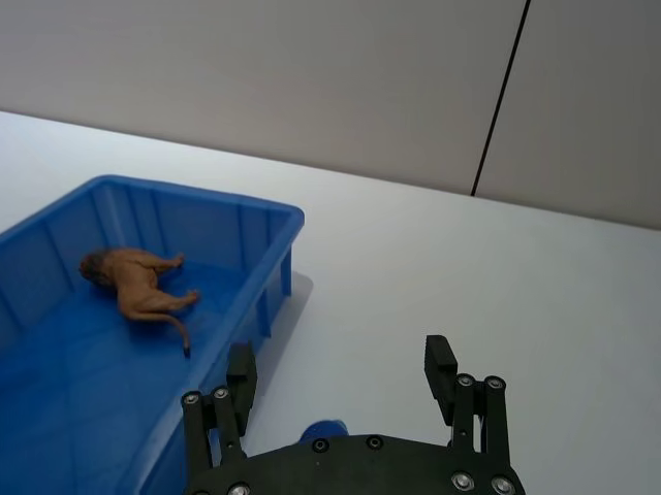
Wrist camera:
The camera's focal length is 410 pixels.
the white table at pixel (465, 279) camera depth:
36.7 centimeters
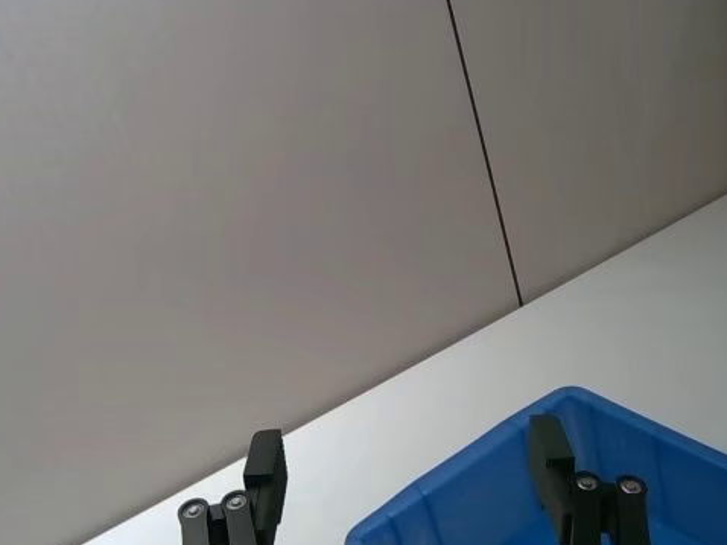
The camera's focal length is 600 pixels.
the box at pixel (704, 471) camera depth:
30.6 centimeters
